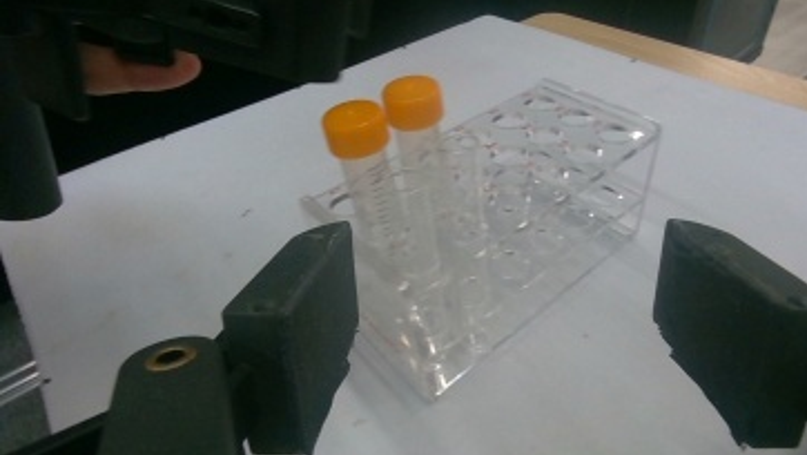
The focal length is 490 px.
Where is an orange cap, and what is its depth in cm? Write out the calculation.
Position in the image: (411, 92)
Endpoints: (384, 103), (442, 103)
Apparent size = 442 - 384 = 58 px
True size ≈ 2.0 cm
Depth = focal length * true size / apparent size = 490 * 2.0 / 58 = 16.9 cm
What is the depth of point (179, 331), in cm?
25.4
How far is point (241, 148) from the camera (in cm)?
38.4
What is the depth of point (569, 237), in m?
0.276
